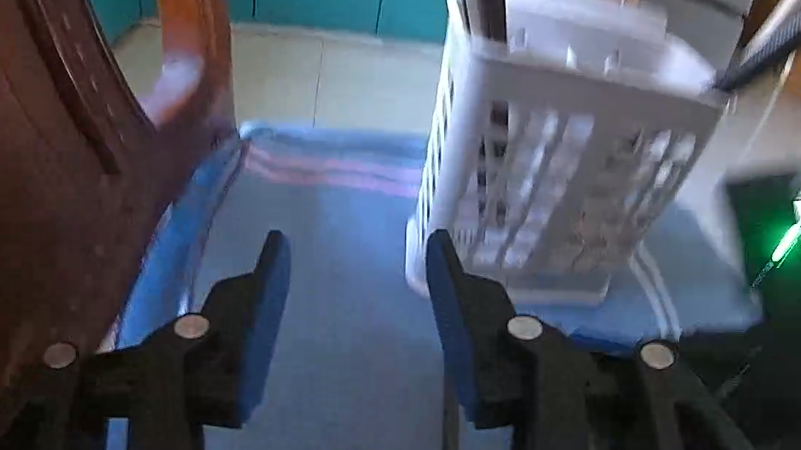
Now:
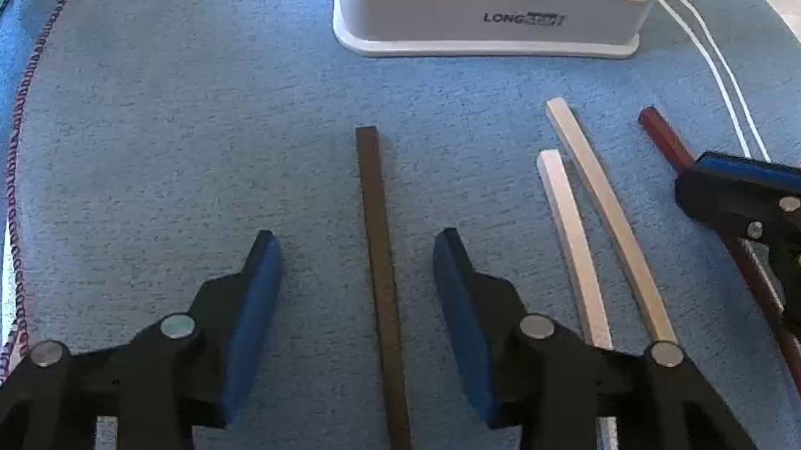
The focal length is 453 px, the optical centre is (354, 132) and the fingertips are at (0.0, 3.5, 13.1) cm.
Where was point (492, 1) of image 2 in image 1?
[513, 271]
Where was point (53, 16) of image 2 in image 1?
[209, 222]
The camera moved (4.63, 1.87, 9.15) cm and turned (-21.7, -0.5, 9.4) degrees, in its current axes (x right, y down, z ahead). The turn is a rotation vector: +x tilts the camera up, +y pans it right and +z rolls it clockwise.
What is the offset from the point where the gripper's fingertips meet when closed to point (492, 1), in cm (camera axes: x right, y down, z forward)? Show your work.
Same point in image 1: (513, 271)
Lens distortion: too large to triangulate
Depth by eye: about 15.2 cm
Right of the camera: about 4.9 cm
Down from the camera: about -4.7 cm
Offset = (right, down, depth) - fingertips = (4.9, -4.7, 15.2) - (0.0, 3.5, 13.1) = (4.9, -8.2, 2.1) cm
Between the fingers? no
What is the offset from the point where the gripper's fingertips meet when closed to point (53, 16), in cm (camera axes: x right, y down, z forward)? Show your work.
Same point in image 1: (209, 222)
Lens distortion: too large to triangulate
Depth by eye: about 15.2 cm
Right of the camera: about -12.4 cm
Down from the camera: about -4.8 cm
Offset = (right, down, depth) - fingertips = (-12.4, -4.8, 15.2) - (0.0, 3.5, 13.1) = (-12.4, -8.3, 2.1) cm
Between the fingers? no
